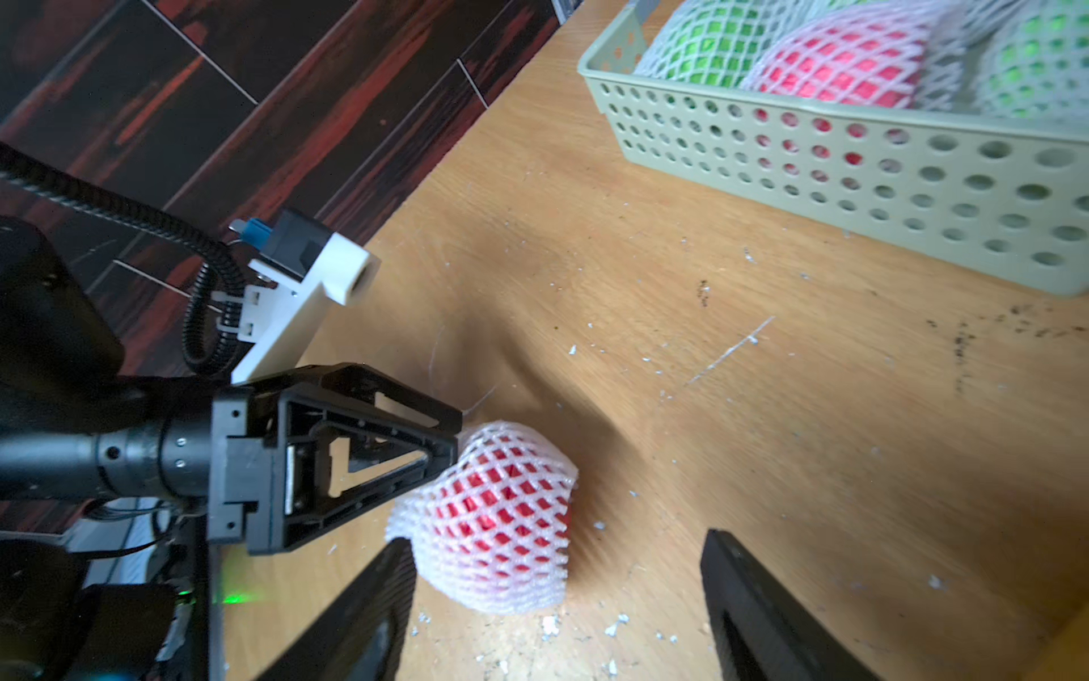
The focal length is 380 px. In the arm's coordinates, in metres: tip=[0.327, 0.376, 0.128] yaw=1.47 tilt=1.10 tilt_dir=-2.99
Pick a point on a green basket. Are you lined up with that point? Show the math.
Green basket: at (970, 190)
Where the gripper would land if lowered vertically: (662, 581)
Gap right in the picture ≈ 0.154 m
Gap up in the picture ≈ 0.123 m
Picture right, in the arm's axes = (cos(yaw), sin(yaw)) = (cos(1.47), sin(1.47)) = (0.101, 0.995)
Picture up, in the arm's axes = (-sin(yaw), cos(yaw)) = (-0.995, 0.101)
Move = gap right × picture right + gap up × picture up = 0.154 × (0.101, 0.995) + 0.123 × (-0.995, 0.101) = (-0.107, 0.166) m
Goal = tip + move = (0.327, 0.376) + (-0.107, 0.166) = (0.220, 0.542) m
Length of the move = √((-0.107)² + 0.166²) = 0.197 m
Lined up (within 0.02 m)? 0.197 ≥ 0.02, so no
